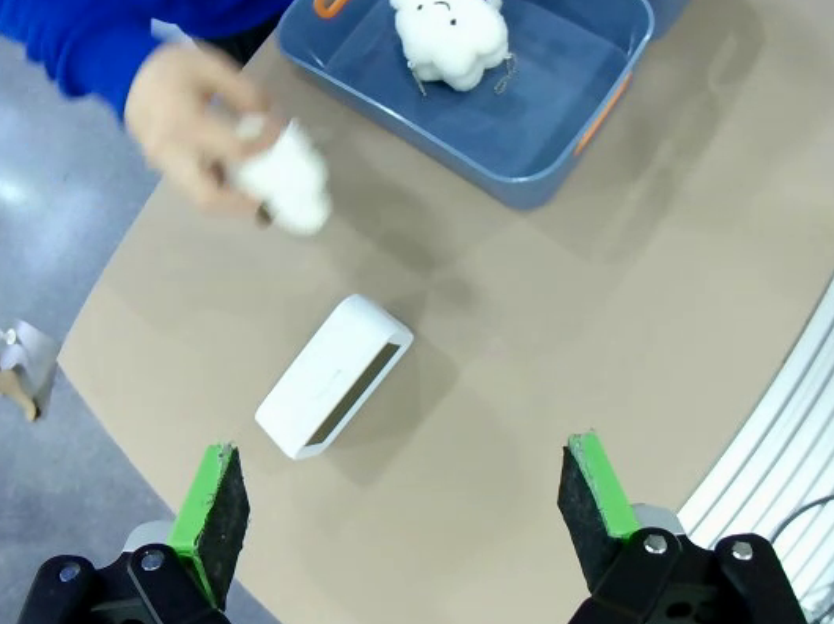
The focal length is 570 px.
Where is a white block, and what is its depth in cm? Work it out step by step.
Position in the image: (331, 396)
Edge pixels: (277, 446), (385, 311)
Span in pixels = √((385 - 277)² + (446 - 311)²) = 173 px
Actual span ≈ 13.6 cm
Depth = focal length × actual span / span in pixels = 570 × 13.6 / 173 = 44.8 cm
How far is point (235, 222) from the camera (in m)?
0.546
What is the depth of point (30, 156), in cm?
195.8
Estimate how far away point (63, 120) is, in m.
1.925
